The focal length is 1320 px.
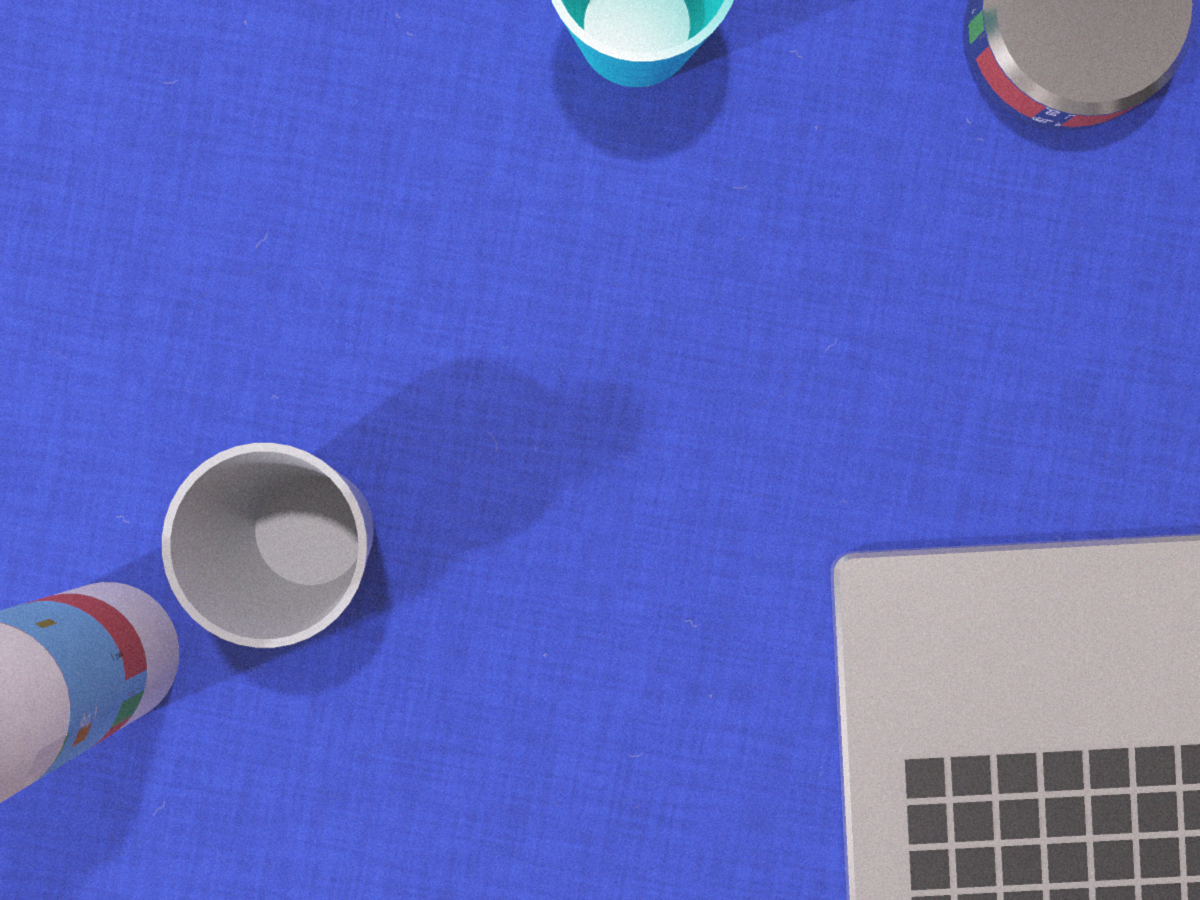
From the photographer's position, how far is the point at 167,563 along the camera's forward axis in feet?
1.563

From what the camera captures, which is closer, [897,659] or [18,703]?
[18,703]

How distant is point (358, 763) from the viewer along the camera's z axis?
1.826ft

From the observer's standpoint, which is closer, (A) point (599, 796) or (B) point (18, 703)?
(B) point (18, 703)

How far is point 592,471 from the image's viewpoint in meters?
0.555

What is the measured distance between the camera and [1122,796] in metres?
0.544

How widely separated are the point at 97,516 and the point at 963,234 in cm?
38.3

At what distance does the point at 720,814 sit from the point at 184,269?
1.055 feet

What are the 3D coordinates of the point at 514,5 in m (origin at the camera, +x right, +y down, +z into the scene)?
(-0.036, -0.186, 0.553)

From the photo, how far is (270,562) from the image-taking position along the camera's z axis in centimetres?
55.2

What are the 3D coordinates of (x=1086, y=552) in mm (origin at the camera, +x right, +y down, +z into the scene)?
(200, 42, 544)

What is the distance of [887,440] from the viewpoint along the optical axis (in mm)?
555

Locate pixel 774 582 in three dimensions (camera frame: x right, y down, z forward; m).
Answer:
(0.073, 0.056, 0.556)

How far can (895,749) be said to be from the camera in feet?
1.787

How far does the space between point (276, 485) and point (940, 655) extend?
284 mm

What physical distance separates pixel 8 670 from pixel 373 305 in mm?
212

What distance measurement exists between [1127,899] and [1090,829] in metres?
0.032

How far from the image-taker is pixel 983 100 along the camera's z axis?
553mm

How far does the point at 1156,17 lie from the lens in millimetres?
518

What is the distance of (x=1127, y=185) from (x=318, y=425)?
35.4cm
